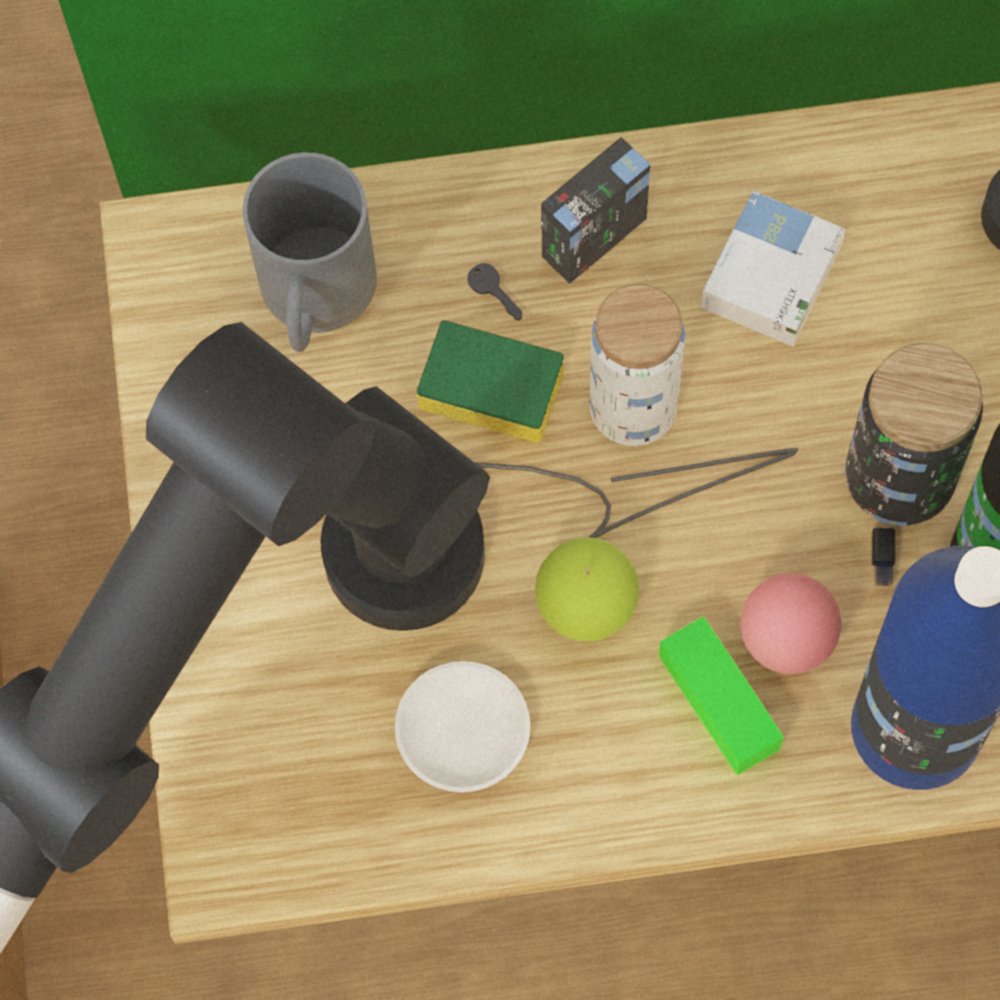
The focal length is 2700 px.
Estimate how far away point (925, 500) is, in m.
1.802
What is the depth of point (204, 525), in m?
1.463
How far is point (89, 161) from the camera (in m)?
2.814
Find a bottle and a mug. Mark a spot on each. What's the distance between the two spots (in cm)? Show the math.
Bottle: pixel (933, 671), depth ≈ 156.6 cm
Mug: pixel (309, 227), depth ≈ 193.4 cm
Gap across the image ≈ 48.7 cm
Depth gap = 193.4 - 156.6 = 36.8 cm
Straight-line distance = √(gap across the image² + depth gap²) = √(48.7² + 36.8²) = 61.0 cm
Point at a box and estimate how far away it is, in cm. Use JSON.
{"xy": [595, 210], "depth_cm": 184.6}
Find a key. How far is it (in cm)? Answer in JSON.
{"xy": [491, 286], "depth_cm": 191.6}
